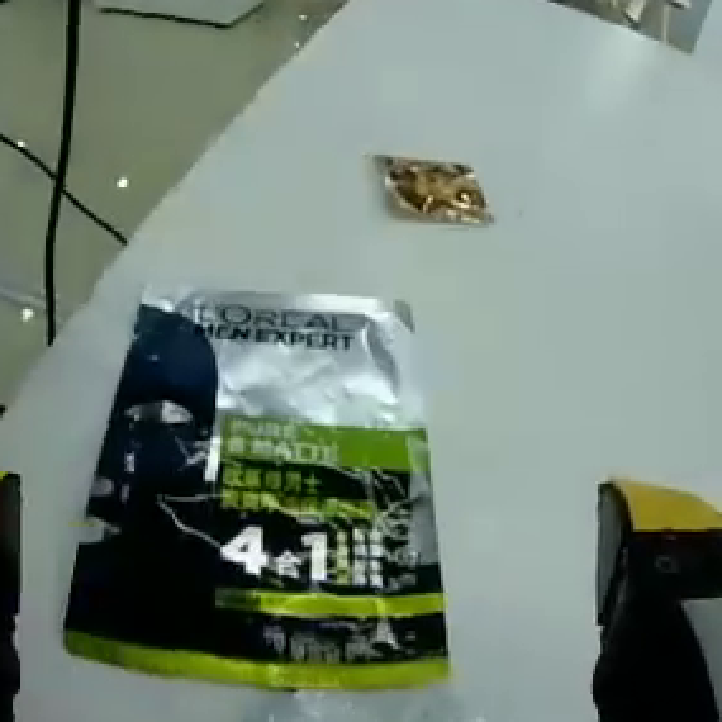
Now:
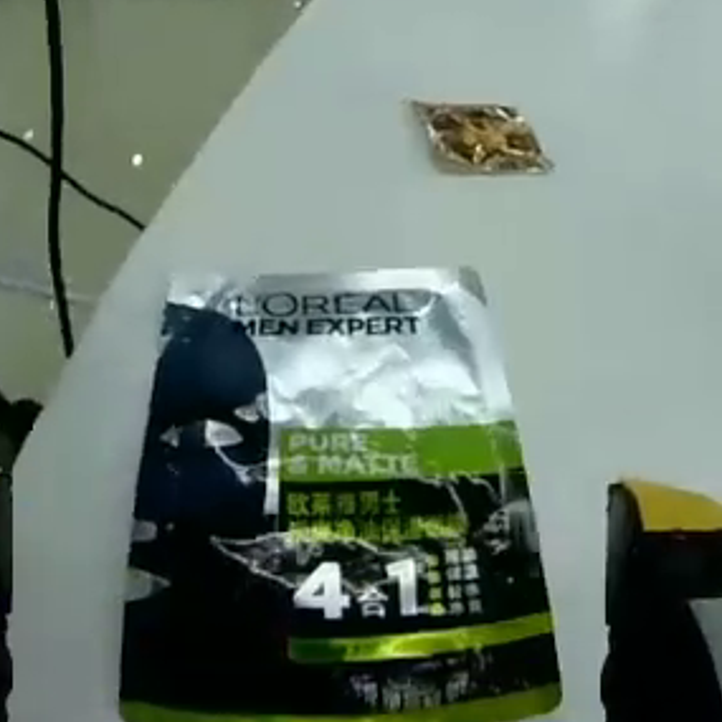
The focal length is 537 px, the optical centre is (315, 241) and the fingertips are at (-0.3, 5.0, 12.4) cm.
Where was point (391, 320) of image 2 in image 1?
[328, 336]
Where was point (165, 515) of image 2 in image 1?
[122, 476]
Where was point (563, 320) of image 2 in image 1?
[483, 352]
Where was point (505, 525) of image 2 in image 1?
[407, 515]
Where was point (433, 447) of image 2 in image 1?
[352, 443]
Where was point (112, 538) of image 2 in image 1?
[75, 490]
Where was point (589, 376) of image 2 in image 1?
[499, 401]
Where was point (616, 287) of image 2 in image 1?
[538, 329]
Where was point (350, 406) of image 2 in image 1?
[286, 402]
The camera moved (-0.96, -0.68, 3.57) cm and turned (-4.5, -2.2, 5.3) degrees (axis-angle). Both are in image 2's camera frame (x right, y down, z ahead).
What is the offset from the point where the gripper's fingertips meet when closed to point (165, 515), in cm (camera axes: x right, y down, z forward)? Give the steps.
Same point in image 1: (122, 476)
Lens distortion: significant, but it mostly cancels in the depth
Without the rotation = (122, 476) rotated by (4.5, 2.2, -5.3) degrees = (170, 440)
Disparity in y = 440 - 515 = -75 px
Pixels from centre = 440 - 241 = 199 px
Depth = (focal length × move down - pixels from centre × move ahead) / disparity = (537 × (-0.68) - 199 × 3.57) / (-75) = (-365.16 - 710.43) / (-75) = -1075.59 / (-75) = 14.3 cm
Right of the camera ≈ -4.5 cm
Down from the camera ≈ 8.2 cm
Offset = (right, down, depth) - fingertips = (-4.5, 8.2, 14.3) - (-0.3, 5.0, 12.4) = (-4.2, 3.2, 1.9) cm
Between the fingers? no
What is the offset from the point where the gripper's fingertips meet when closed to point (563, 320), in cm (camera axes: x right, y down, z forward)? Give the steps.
Same point in image 1: (483, 352)
Lens distortion: too large to triangulate
Estimated depth ≈ 19.4 cm
Right of the camera ≈ 9.8 cm
Down from the camera ≈ 3.1 cm
Offset = (right, down, depth) - fingertips = (9.8, 3.1, 19.4) - (-0.3, 5.0, 12.4) = (10.1, -1.9, 7.0) cm
Between the fingers? no
